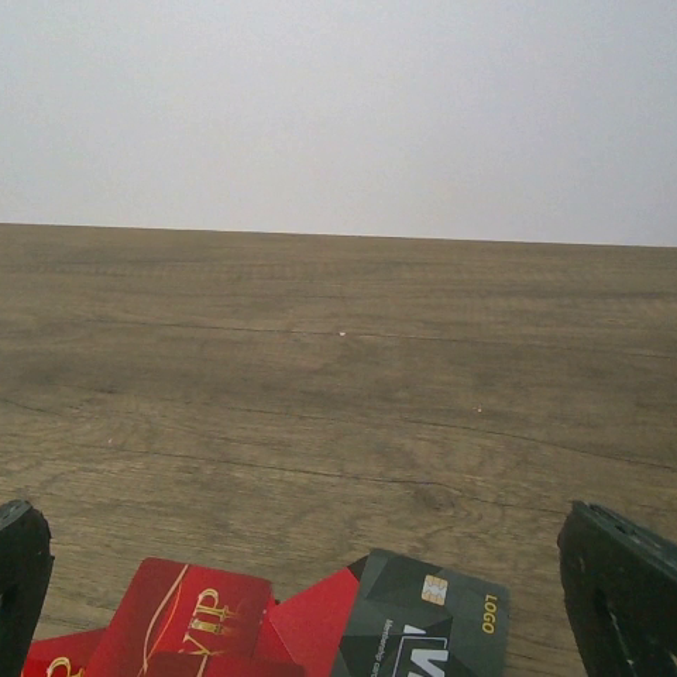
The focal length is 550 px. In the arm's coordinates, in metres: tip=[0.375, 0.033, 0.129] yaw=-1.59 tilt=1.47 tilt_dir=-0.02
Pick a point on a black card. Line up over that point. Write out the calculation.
Black card: at (425, 621)
Going straight down, the gripper lands: below the picture
Error right in the picture: about 0.043 m
Error up in the picture: about 0.055 m
Picture right, in the arm's axes = (cos(yaw), sin(yaw)) = (cos(-1.59), sin(-1.59)) = (-0.019, -1.000)
Picture up, in the arm's axes = (-sin(yaw), cos(yaw)) = (1.000, -0.019)
Move = error right * picture right + error up * picture up = 0.043 * (-0.019, -1.000) + 0.055 * (1.000, -0.019) = (0.054, -0.044) m
New position = tip + move = (0.375, 0.033) + (0.054, -0.044) = (0.429, -0.011) m
Length of the move = sqrt(0.054^2 + (-0.044)^2) = 0.070 m
Lined up already (within 0.02 m)? 0.070 >= 0.02, so no
